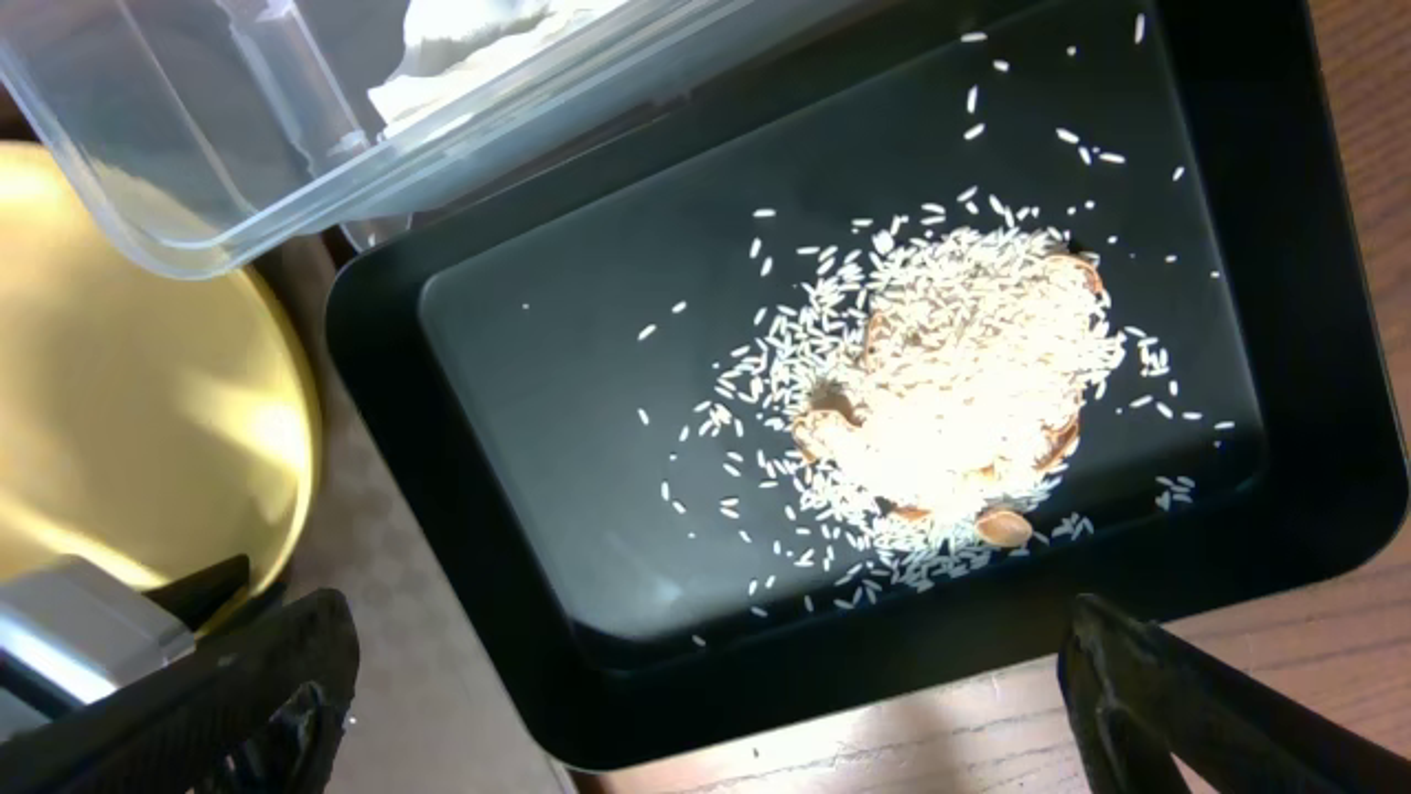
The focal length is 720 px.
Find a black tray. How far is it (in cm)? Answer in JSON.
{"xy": [488, 316], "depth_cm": 24.8}
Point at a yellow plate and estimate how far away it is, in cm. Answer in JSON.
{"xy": [159, 406], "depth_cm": 27.2}
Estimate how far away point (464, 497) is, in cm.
25.1
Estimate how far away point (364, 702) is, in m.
0.29
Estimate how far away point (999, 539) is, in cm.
24.5
